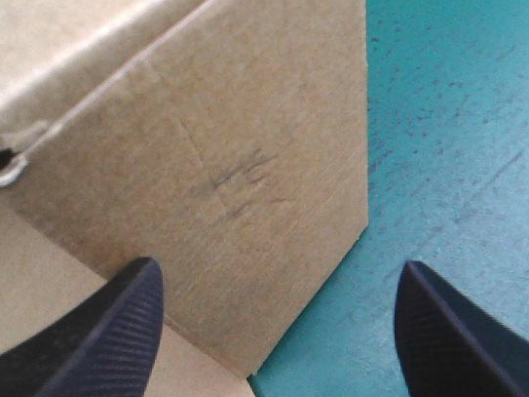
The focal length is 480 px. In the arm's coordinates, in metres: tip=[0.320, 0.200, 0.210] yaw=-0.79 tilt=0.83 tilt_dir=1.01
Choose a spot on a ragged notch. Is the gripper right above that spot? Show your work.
Ragged notch: pixel (1, 164)
Going straight down, the gripper lands at: (335, 345)
Error right in the picture: about -0.035 m
Error up in the picture: about 0.010 m
Picture right, in the arm's axes = (cos(yaw), sin(yaw)) = (cos(-0.79), sin(-0.79)) = (0.704, -0.710)
Picture up, in the arm's axes = (-sin(yaw), cos(yaw)) = (0.710, 0.704)
Move = error right * picture right + error up * picture up = -0.035 * (0.704, -0.710) + 0.010 * (0.710, 0.704) = (-0.018, 0.032) m
Goal = tip + move = (0.320, 0.200) + (-0.018, 0.032) = (0.302, 0.232) m
Distance to move = sqrt((-0.018)^2 + 0.032^2) = 0.037 m
Lined up (within 0.02 m)? 0.037 >= 0.02, so no
